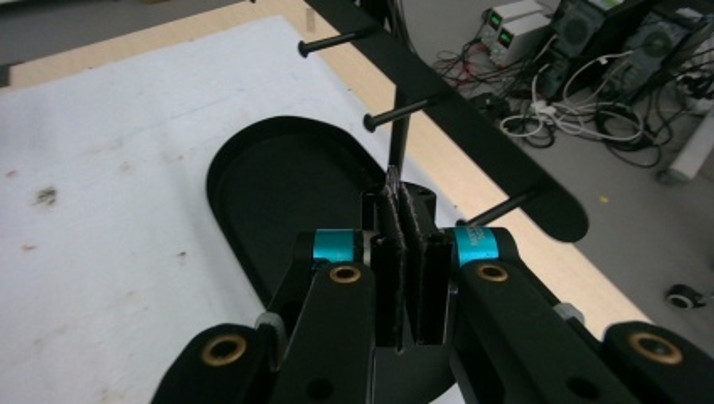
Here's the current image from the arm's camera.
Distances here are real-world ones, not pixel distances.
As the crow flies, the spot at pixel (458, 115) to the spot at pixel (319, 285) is 135 millimeters.
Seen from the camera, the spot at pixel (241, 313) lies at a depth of 297 millimeters.
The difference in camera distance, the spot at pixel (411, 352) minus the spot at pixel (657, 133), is -1212 millimeters.
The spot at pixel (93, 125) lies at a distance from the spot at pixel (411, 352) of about 411 millimeters.
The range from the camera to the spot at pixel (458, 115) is 176 millimeters.
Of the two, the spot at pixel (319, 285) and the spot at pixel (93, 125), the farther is the spot at pixel (93, 125).
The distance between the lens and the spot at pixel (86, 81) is 442 millimeters.
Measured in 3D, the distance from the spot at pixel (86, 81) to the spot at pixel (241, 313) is 364 millimeters.
